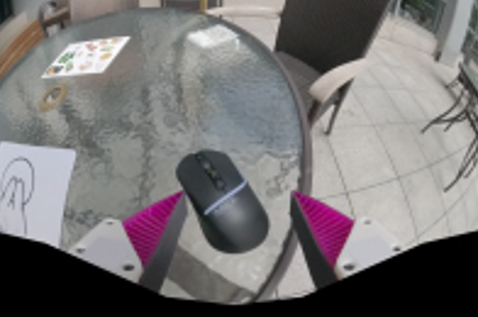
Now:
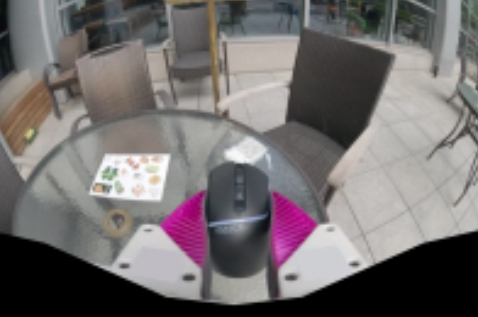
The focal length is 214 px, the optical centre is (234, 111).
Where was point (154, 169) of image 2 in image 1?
[109, 48]
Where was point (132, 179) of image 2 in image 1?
[85, 58]
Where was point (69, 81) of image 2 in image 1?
[62, 16]
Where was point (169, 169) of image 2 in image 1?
[124, 47]
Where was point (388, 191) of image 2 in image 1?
[378, 152]
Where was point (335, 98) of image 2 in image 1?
[328, 30]
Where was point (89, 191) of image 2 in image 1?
[42, 75]
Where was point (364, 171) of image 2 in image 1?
[354, 126]
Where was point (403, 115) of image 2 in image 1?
[400, 84]
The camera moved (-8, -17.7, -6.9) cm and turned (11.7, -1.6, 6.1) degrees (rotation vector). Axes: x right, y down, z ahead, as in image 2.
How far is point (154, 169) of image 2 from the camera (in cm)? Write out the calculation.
In image 1: (109, 48)
Lens distortion: too large to triangulate
Depth by eye ≈ 51.7 cm
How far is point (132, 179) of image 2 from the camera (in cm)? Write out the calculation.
In image 1: (85, 58)
Lens distortion: too large to triangulate
Depth by eye ≈ 48.6 cm
